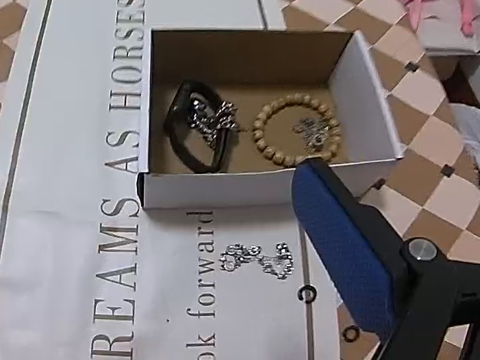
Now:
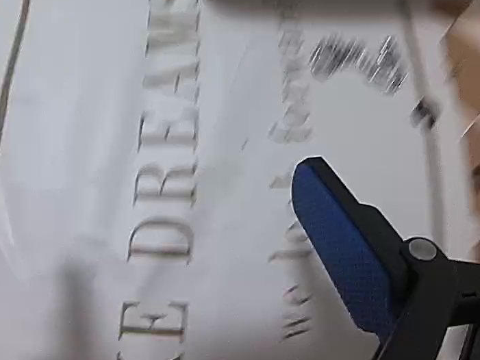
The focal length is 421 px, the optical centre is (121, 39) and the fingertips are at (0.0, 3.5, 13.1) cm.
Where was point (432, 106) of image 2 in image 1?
[314, 287]
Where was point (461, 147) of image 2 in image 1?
[336, 314]
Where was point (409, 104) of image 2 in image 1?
[298, 285]
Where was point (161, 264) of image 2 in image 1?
out of view
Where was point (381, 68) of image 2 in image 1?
[276, 261]
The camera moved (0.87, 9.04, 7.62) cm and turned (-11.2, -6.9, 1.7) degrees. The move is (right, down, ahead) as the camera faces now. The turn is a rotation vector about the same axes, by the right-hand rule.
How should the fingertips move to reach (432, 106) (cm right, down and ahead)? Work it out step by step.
Same point in image 1: (314, 287)
Lens distortion: too large to triangulate
Depth by eye ≈ 17.6 cm
Right of the camera ≈ 16.5 cm
Down from the camera ≈ 3.6 cm
Offset = (right, down, depth) − fingertips = (16.5, 3.6, 17.6) − (0.0, 3.5, 13.1) = (16.5, 0.1, 4.5) cm
Would closing now pinch that exact spot? no
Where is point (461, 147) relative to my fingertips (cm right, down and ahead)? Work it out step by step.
Same point in image 1: (336, 314)
Lens distortion: too large to triangulate
Depth by eye ≈ 16.1 cm
Right of the camera ≈ 17.8 cm
Down from the camera ≈ 5.7 cm
Offset = (right, down, depth) − fingertips = (17.8, 5.7, 16.1) − (0.0, 3.5, 13.1) = (17.8, 2.2, 3.0) cm
Would closing now pinch that exact spot? no
